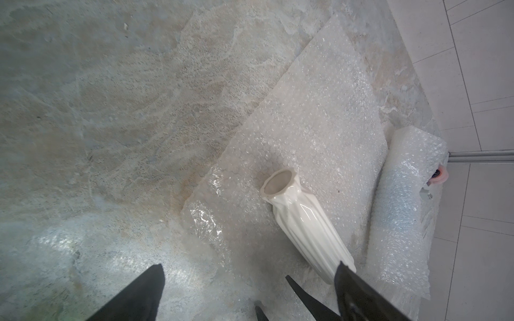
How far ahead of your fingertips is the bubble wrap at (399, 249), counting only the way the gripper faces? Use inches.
6.9
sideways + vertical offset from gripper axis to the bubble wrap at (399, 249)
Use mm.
282 to the right / 204 down
